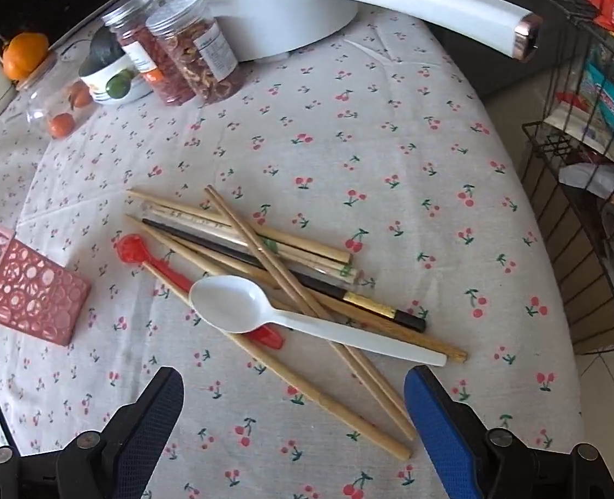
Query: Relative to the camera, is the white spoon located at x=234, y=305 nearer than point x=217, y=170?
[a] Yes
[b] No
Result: [a]
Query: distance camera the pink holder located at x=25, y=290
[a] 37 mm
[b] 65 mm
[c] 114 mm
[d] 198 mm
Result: [d]
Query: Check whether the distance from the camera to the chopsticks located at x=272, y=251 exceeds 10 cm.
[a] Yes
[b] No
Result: [a]
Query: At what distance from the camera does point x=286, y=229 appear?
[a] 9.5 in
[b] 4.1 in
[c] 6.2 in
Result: [a]
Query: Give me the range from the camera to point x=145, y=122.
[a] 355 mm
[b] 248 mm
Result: [a]
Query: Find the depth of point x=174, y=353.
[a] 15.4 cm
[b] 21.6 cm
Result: [b]
